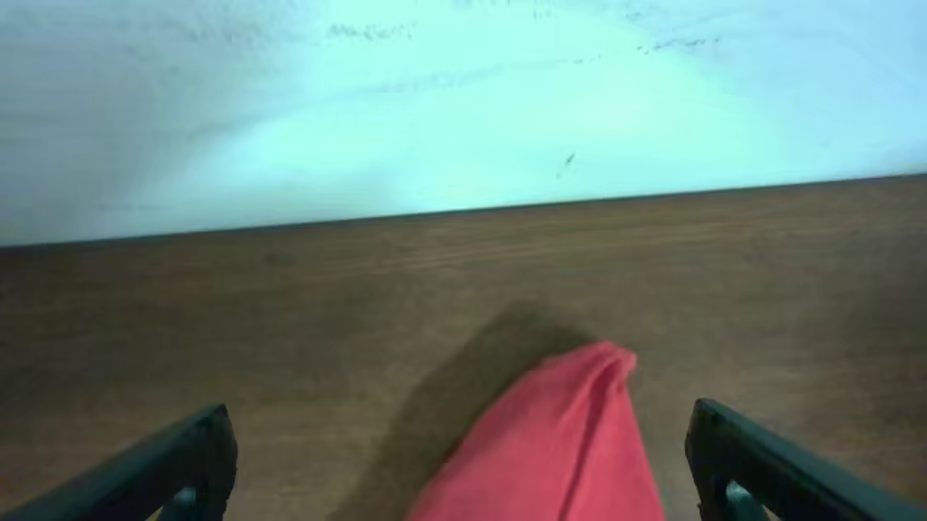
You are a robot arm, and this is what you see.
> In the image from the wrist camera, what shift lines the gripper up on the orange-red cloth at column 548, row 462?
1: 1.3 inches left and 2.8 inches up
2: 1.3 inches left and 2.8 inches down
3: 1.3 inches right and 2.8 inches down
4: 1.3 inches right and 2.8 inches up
3
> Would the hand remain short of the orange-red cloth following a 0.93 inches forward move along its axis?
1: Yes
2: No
1
